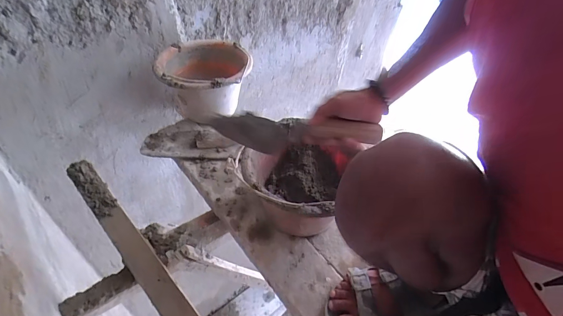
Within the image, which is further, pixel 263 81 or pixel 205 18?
pixel 263 81

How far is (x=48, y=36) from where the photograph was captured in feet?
2.381

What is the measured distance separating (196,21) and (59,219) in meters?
0.769

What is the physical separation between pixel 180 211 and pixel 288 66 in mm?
797

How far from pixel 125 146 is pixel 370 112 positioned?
83.5cm

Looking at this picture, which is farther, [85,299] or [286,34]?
[286,34]

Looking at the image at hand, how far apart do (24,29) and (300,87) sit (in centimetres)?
103.2

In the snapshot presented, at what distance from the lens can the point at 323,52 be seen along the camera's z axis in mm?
1468

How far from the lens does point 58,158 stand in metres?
0.897

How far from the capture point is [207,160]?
80.6 cm

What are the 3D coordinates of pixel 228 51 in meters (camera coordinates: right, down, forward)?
(-0.156, -0.312, 0.927)

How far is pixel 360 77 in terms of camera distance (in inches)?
71.44

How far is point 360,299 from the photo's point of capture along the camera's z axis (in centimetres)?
55.1

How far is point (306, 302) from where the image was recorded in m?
0.581

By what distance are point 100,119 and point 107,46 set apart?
219 millimetres

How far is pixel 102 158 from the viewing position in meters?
0.997

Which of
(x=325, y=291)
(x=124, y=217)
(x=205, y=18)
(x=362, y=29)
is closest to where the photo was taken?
(x=325, y=291)

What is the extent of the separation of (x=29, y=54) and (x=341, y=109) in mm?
724

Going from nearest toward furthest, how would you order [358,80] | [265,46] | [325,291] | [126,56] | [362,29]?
[325,291]
[126,56]
[265,46]
[362,29]
[358,80]

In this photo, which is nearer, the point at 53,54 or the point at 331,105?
the point at 331,105

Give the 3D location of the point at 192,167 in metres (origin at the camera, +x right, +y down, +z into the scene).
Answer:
(-0.225, 0.025, 0.798)

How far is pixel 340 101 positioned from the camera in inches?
19.22

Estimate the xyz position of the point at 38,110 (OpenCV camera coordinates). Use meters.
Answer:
(-0.616, -0.120, 0.798)
